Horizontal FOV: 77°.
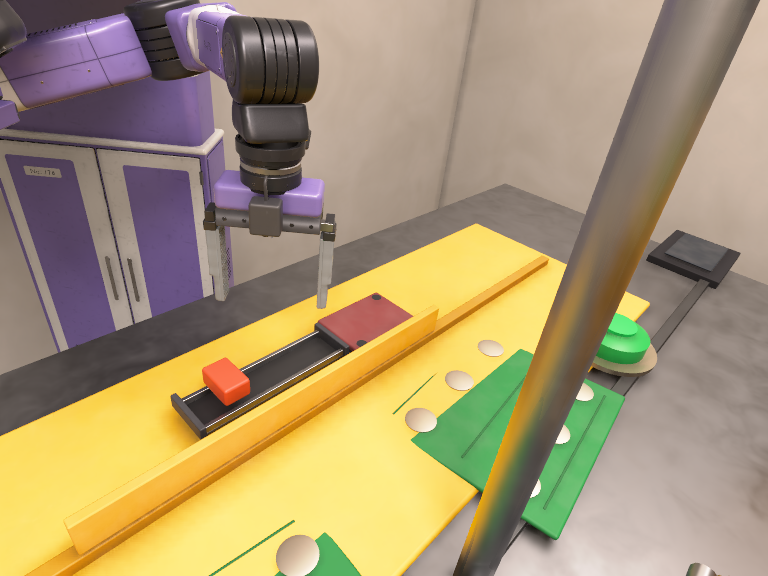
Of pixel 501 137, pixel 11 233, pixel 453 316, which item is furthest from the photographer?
pixel 501 137

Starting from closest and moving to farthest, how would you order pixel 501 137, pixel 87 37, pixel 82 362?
pixel 87 37 < pixel 82 362 < pixel 501 137

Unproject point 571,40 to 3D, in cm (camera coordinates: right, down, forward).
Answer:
(87.9, -116.0, 226.0)

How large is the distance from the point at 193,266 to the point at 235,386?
80.0cm

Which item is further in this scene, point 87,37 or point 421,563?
point 87,37

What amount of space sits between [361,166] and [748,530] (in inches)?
85.01

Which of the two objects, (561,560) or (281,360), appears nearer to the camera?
(561,560)

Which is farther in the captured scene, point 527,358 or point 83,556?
point 527,358

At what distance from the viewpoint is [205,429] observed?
552 mm

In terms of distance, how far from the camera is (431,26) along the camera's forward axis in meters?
2.362

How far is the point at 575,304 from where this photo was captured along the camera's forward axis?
27.9 centimetres

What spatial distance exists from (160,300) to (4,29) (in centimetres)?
100.0

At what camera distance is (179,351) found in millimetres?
709

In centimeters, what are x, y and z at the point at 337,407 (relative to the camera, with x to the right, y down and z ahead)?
(-6.1, 15.8, 63.7)

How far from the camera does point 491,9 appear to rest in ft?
8.105

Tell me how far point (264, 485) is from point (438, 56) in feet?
8.064

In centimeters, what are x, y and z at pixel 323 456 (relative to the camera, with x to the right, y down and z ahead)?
(-7.2, 20.0, 57.2)

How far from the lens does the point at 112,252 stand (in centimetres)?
125.2

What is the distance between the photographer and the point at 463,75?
2.706 metres

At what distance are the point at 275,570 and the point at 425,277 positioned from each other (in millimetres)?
584

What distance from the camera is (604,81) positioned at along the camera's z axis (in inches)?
87.51

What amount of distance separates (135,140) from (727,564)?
1278 millimetres

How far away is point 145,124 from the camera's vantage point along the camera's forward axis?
108.5 cm
